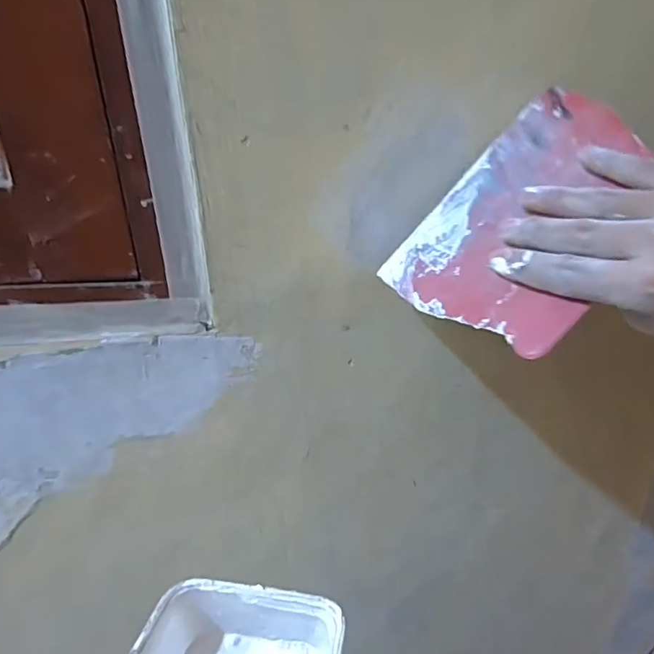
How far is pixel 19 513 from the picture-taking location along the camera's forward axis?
37.9 cm

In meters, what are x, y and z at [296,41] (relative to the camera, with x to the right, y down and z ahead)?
(-0.012, -0.159, 0.306)

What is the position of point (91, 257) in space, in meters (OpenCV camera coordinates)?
(-0.134, -0.038, 0.329)

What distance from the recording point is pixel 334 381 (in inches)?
15.28

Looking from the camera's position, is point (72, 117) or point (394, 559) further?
point (394, 559)

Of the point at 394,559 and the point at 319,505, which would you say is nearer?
the point at 319,505

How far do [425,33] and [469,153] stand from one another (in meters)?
0.074

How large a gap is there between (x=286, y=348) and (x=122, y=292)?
0.356 feet

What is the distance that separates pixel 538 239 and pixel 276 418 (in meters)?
0.233

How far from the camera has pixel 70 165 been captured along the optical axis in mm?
310

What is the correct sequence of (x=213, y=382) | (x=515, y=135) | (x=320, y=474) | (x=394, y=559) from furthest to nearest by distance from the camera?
(x=394, y=559) > (x=320, y=474) > (x=213, y=382) > (x=515, y=135)

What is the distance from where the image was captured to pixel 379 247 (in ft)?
1.153

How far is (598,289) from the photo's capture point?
235mm

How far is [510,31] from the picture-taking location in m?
0.324

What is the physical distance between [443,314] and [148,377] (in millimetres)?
203

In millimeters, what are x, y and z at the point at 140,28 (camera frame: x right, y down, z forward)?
(-90, -151, 294)

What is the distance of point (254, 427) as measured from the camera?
389 millimetres

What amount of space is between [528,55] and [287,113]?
0.551 ft

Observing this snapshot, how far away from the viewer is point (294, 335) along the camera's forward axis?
0.369 metres

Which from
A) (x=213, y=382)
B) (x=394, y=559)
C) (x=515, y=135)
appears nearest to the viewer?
(x=515, y=135)

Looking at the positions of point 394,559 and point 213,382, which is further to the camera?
point 394,559

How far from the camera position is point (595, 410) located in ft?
1.937

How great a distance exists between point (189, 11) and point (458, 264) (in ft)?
0.649
